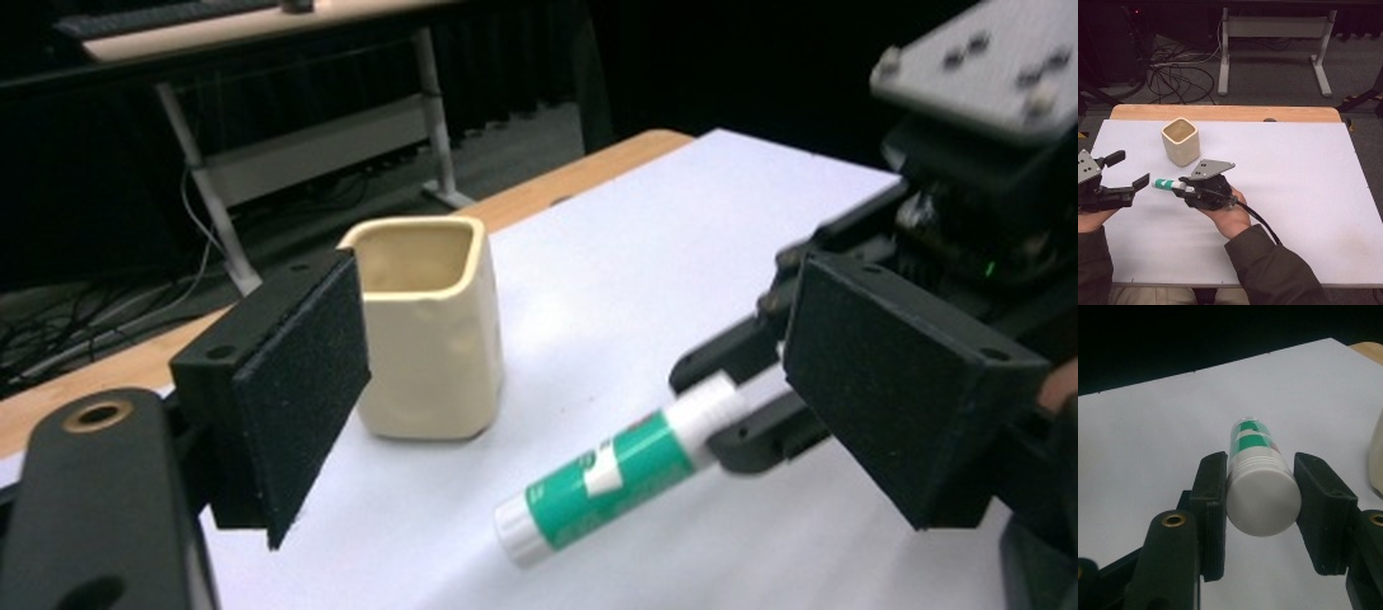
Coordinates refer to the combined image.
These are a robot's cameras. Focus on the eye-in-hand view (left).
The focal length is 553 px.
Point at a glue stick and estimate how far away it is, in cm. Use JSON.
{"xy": [629, 466], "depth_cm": 18.1}
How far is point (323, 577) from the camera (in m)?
0.264
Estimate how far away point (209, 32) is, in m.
1.083
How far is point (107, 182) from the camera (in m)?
1.436
